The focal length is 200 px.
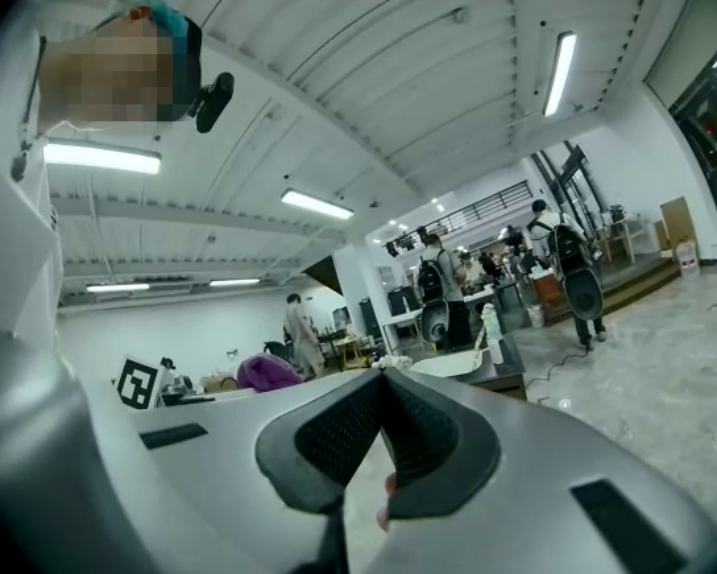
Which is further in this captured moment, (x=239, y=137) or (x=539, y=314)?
(x=539, y=314)

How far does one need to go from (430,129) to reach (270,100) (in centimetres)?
174.8

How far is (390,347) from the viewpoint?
12.054 feet

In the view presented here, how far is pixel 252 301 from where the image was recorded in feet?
16.812

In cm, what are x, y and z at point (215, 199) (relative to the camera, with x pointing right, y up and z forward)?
(-176.4, 100.9, 206.3)

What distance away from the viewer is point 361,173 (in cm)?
245.1

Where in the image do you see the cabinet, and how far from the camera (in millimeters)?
(500,383), 653 millimeters

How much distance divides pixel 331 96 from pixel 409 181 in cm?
197.1

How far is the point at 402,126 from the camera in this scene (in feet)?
5.723

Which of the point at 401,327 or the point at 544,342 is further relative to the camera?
the point at 401,327

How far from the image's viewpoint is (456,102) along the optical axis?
1448 mm

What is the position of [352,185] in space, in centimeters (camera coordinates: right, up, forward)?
(-10.9, 145.5, 266.7)

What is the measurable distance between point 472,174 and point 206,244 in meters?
4.649

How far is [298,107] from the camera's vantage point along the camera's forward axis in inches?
44.94

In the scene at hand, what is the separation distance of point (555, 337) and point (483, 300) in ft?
3.834

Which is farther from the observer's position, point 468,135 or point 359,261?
point 359,261

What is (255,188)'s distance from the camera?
2.135 m

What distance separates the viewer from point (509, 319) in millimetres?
2730
